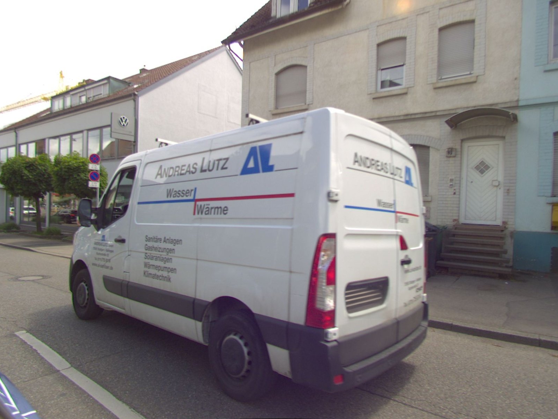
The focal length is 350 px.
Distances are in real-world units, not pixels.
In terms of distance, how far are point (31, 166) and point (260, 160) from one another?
19.3 m

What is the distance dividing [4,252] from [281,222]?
1334cm

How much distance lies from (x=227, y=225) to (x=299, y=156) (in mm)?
827

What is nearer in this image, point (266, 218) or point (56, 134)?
point (266, 218)

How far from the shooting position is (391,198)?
203 centimetres

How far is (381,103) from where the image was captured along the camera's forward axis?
2.16 m

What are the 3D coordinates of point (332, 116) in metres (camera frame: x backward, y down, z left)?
(-2.38, -0.62, -0.37)

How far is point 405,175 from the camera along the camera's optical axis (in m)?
2.00

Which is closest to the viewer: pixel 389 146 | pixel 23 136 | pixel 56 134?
pixel 389 146

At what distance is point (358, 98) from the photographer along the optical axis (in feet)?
7.53

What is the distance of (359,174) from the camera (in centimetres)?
218

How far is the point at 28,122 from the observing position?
25.4 meters

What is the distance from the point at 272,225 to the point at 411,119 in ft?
3.70

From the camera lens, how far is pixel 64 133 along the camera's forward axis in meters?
22.6

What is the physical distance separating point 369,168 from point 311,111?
683mm

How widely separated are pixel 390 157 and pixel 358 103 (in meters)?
0.44

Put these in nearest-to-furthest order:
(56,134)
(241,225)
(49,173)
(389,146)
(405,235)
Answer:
(405,235), (389,146), (241,225), (49,173), (56,134)

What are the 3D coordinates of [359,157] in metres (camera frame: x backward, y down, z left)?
(-2.18, -0.31, -0.51)

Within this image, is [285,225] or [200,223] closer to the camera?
[285,225]

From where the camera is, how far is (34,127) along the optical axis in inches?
997

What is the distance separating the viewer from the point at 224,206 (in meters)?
2.97

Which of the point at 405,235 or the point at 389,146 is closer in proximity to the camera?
the point at 405,235

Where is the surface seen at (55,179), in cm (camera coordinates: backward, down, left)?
(-1818, -153, 1170)
